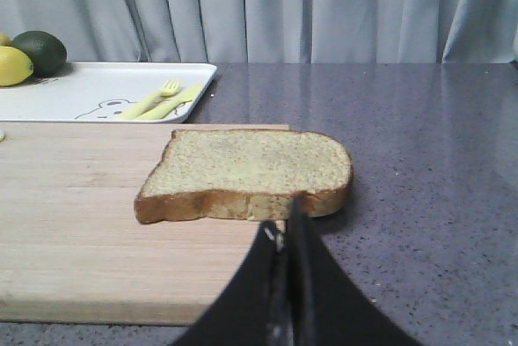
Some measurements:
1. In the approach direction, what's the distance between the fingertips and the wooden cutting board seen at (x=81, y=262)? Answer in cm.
Roughly 10.0 cm ahead of the tips.
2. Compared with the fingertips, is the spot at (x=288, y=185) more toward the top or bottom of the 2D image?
The spot at (x=288, y=185) is nearer the top of the 2D image than the fingertips.
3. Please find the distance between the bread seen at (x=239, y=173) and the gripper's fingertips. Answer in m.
It measures 0.185 m.
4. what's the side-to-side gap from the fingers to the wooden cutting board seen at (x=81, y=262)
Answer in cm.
11.2 cm left, roughly.
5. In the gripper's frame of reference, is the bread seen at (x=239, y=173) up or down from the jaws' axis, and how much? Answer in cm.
The gripper should go 6.0 cm down.
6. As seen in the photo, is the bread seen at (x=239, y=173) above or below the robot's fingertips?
The bread seen at (x=239, y=173) appears above the robot's fingertips in the photo.
